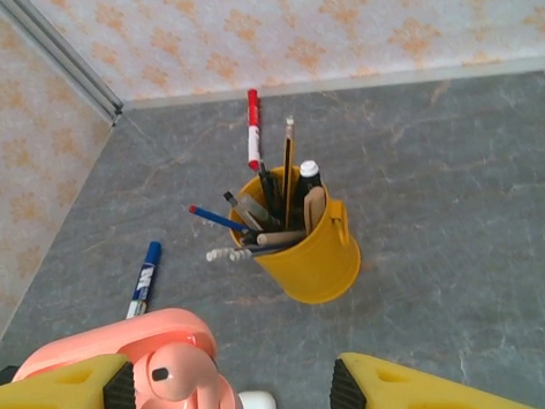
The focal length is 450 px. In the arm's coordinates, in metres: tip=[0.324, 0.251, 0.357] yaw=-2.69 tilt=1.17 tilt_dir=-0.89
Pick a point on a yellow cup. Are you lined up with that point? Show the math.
Yellow cup: at (309, 251)
Going straight down, the gripper lands: below the image
Offset right in the image ≈ -0.050 m
Offset up in the image ≈ 0.172 m
Image right, in the arm's axes = (cos(yaw), sin(yaw)) = (cos(-2.69), sin(-2.69)) = (-0.900, -0.436)
Image up, in the arm's axes = (-sin(yaw), cos(yaw)) = (0.436, -0.900)
Move = offset right * image right + offset up * image up = -0.050 * (-0.900, -0.436) + 0.172 * (0.436, -0.900) = (0.120, -0.133) m
Goal = tip + move = (0.324, 0.251) + (0.120, -0.133) = (0.444, 0.118) m
Length of the move = sqrt(0.120^2 + (-0.133)^2) = 0.179 m
Lined up (within 0.02 m)? 0.179 >= 0.02, so no
